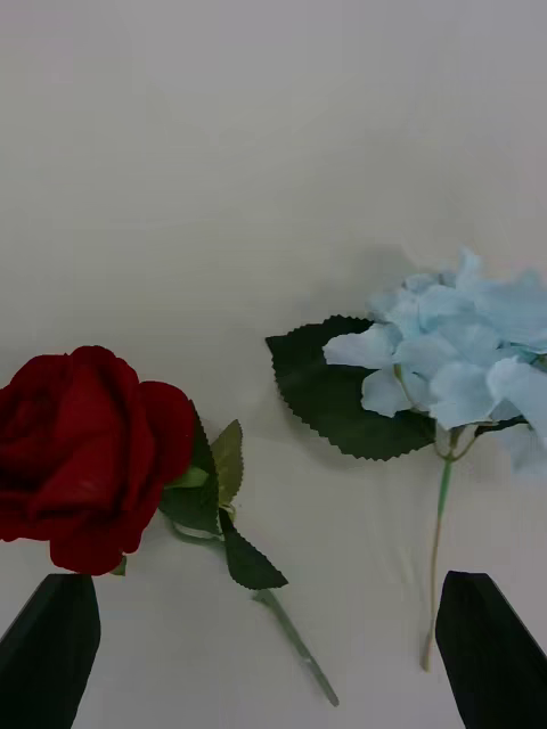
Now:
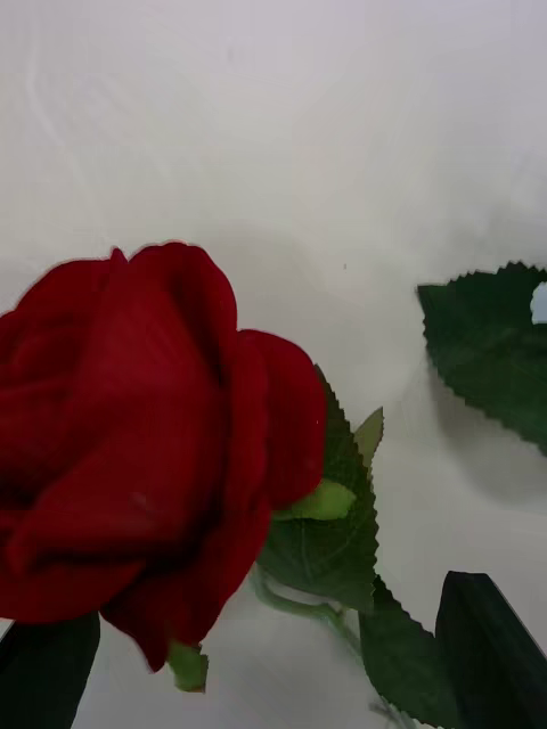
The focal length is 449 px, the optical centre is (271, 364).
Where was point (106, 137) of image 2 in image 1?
[56, 264]
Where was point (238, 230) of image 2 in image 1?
[143, 312]
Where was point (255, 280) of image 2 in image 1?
[156, 342]
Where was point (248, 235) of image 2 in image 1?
[150, 314]
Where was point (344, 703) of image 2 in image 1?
[231, 597]
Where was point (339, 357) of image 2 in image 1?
[214, 384]
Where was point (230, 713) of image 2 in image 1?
[156, 604]
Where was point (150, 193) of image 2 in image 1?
[86, 295]
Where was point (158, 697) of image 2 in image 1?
[109, 594]
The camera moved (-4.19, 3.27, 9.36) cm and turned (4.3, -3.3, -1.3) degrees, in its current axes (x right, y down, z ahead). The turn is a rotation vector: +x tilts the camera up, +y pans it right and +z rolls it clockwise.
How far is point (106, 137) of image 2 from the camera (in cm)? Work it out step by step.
Match in image 1: (56, 264)
Lens distortion: small
Corrected for the turn = (56, 264) rotated by (-4.3, 3.3, 1.3) degrees = (92, 297)
Parallax in y = 297 - 137 = 160 px
Pixels from centre = 297 - 364 = -67 px
Depth = (focal length × move down - pixels from centre × move ahead) / parallax = (449 × 3.27 - (-67) × 9.36) / 160 = (1468.23 - (-627.12)) / 160 = 2095.35 / 160 = 13.1 cm
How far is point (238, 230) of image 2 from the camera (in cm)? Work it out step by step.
Match in image 1: (143, 312)
Lens distortion: small
Corrected for the turn = (143, 312) rotated by (-4.3, 3.3, 1.3) degrees = (172, 344)
Parallax in y = 344 - 230 = 114 px
Pixels from centre = 344 - 364 = -20 px
Depth = (focal length × move down - pixels from centre × move ahead) / parallax = (449 × 3.27 - (-20) × 9.36) / 114 = (1468.23 - (-187.2)) / 114 = 1655.43 / 114 = 14.5 cm
